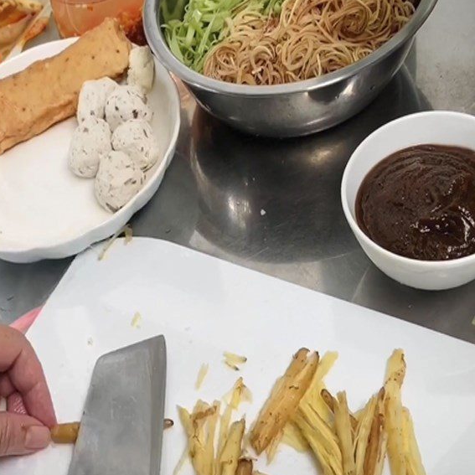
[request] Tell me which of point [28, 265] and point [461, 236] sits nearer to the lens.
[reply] Comparing point [28, 265] with point [461, 236], the nearer to the camera is point [461, 236].
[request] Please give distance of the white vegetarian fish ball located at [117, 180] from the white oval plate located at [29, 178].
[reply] In the real scene, the white vegetarian fish ball located at [117, 180] and the white oval plate located at [29, 178] are separated by 10.4 cm, point to point.
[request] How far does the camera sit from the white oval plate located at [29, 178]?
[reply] From the viewpoint of this photo, the white oval plate located at [29, 178] is 97.5 cm away.
